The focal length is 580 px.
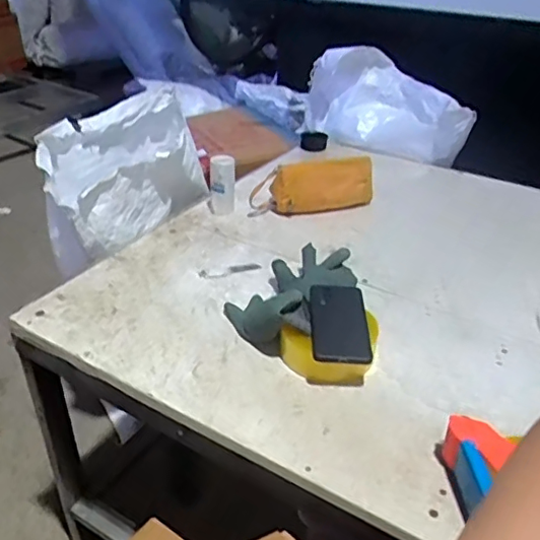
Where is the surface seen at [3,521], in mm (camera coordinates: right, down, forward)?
(-552, 520, 1196)

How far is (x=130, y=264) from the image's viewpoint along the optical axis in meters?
1.005

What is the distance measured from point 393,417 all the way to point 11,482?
0.959 m

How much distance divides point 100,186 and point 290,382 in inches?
19.65

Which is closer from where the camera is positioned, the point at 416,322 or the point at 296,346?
the point at 296,346

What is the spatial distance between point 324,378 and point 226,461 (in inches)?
6.94

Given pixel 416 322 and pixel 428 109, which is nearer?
pixel 416 322

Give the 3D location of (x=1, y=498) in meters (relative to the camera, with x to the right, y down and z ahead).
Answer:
(-0.579, 0.493, 1.245)

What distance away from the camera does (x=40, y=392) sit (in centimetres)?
95.0

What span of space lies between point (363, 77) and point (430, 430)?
1.293 meters

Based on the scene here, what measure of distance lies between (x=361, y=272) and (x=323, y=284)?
0.184 metres

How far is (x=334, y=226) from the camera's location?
1240 mm

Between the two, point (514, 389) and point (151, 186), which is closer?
point (514, 389)

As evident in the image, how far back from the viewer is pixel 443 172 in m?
1.585

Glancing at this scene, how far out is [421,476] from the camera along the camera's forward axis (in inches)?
26.32

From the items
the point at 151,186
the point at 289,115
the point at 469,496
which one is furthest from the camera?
the point at 289,115

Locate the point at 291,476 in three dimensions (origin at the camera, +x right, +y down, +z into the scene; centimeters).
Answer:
(2.5, 23.6, 66.0)

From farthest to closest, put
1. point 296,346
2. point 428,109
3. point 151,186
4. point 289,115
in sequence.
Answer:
point 289,115 > point 428,109 > point 151,186 > point 296,346

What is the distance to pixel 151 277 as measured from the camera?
38.88 inches

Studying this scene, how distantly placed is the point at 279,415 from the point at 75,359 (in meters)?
0.296

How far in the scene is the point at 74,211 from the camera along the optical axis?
1.011m

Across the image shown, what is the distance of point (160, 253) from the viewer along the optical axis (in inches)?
41.54

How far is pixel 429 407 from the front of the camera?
2.497ft
